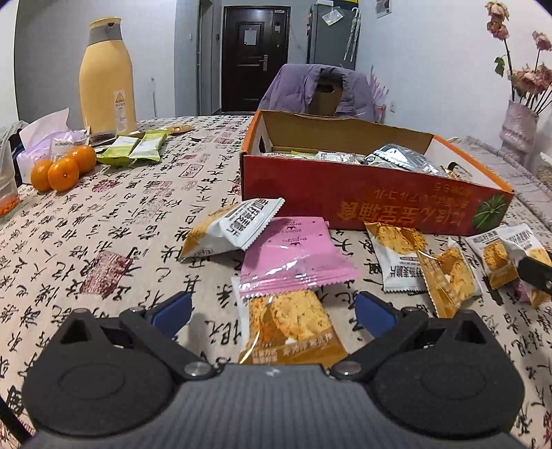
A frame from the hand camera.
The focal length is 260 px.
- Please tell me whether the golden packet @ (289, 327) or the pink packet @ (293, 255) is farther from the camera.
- The pink packet
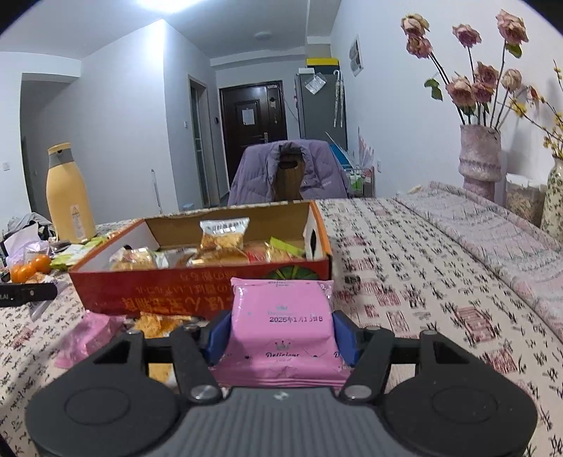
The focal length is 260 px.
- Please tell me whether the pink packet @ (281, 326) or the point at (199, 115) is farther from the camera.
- The point at (199, 115)
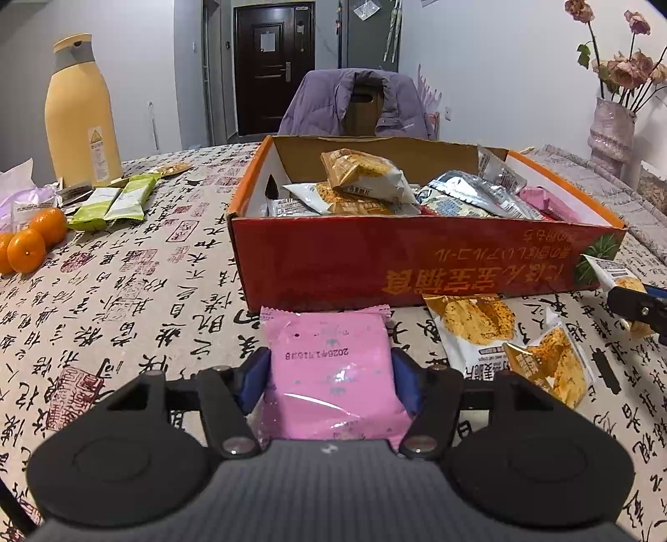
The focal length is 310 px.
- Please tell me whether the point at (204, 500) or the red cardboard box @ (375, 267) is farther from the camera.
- The red cardboard box @ (375, 267)
